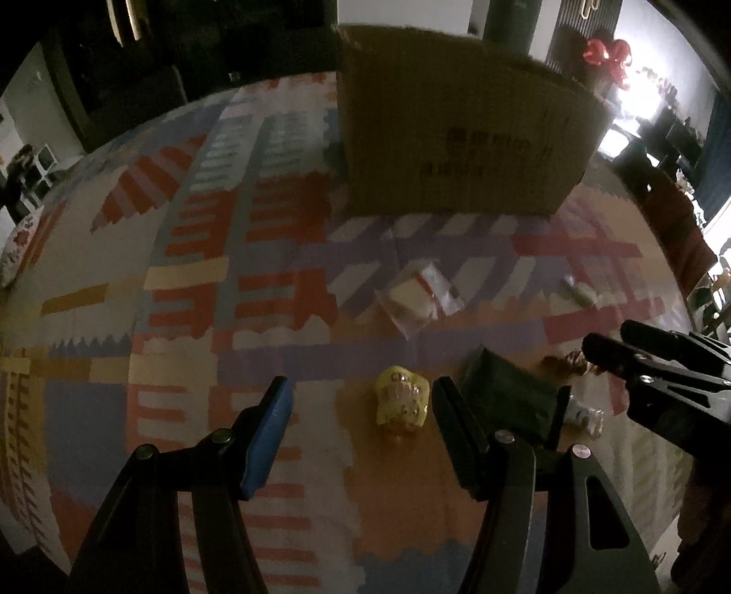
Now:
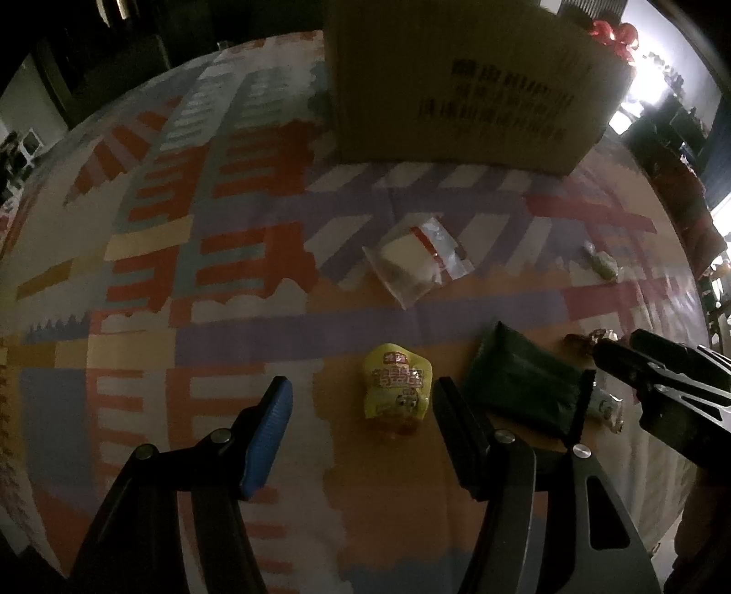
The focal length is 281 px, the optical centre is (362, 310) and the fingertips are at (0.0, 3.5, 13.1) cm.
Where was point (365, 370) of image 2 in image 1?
[376, 387]
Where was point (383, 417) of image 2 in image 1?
[391, 424]
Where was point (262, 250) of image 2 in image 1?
[291, 290]
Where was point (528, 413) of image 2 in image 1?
[512, 422]
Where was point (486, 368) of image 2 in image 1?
[473, 387]
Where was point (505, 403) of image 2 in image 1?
[491, 414]
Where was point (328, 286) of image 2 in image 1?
[347, 321]
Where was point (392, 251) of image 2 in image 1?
[398, 293]
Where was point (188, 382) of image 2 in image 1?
[229, 398]
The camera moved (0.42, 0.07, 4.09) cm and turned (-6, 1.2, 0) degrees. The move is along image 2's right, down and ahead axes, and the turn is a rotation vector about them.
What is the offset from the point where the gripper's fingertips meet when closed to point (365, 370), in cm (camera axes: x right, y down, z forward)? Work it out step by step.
In image 1: (376, 387)
Lens distortion: too large to triangulate
Estimated depth ≈ 13.4 cm
Right of the camera = (x - centre x) × depth / focal length = (365 - 362) × 13.4 / 281 = 0.1 cm
Down from the camera = (y - centre y) × depth / focal length = (370 - 310) × 13.4 / 281 = 2.9 cm
Offset = (right, down, depth) - fingertips = (0.1, 2.9, 13.4) - (0.0, 3.5, 13.1) = (0.1, -0.6, 0.3) cm
Between the fingers? yes
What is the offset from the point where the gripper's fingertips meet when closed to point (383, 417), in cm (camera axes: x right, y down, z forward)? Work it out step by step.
In image 1: (391, 424)
Lens distortion: too large to triangulate
Estimated depth ≈ 12.6 cm
Right of the camera ≈ 1.0 cm
Down from the camera ≈ 5.1 cm
Offset = (right, down, depth) - fingertips = (1.0, 5.1, 12.6) - (0.0, 3.5, 13.1) = (1.0, 1.6, -0.5) cm
Between the fingers? maybe
